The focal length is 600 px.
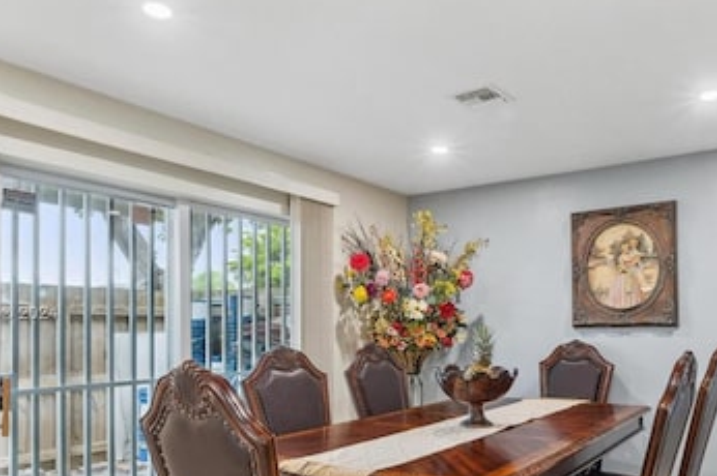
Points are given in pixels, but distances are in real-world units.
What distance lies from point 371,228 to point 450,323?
101 cm

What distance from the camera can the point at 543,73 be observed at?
2708 millimetres

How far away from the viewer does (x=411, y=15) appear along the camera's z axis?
2.30 m

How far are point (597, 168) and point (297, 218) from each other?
6.94ft

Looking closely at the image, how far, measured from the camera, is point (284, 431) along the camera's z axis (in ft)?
9.66

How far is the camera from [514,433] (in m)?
2.38

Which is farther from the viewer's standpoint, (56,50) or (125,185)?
(125,185)

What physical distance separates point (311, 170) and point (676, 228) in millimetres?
2497

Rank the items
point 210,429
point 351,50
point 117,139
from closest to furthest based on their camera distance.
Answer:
point 210,429 → point 351,50 → point 117,139

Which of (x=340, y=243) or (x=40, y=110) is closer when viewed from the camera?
(x=40, y=110)

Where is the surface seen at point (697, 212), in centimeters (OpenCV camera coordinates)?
(220, -18, 365)

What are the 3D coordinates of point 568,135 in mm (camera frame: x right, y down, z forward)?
(1254, -600, 3497)

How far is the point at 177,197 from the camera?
11.7ft

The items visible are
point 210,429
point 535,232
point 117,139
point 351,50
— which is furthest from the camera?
point 535,232

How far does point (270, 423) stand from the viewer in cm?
289

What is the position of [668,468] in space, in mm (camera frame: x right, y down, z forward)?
(1042, 775, 1810)

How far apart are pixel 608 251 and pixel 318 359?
213 cm

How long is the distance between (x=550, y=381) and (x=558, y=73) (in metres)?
2.11

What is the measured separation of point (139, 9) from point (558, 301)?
10.3 feet

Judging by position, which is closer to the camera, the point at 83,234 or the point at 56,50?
the point at 56,50

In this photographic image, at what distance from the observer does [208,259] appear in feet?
12.2

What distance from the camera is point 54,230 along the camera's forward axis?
3.16 m

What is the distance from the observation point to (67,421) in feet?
10.1
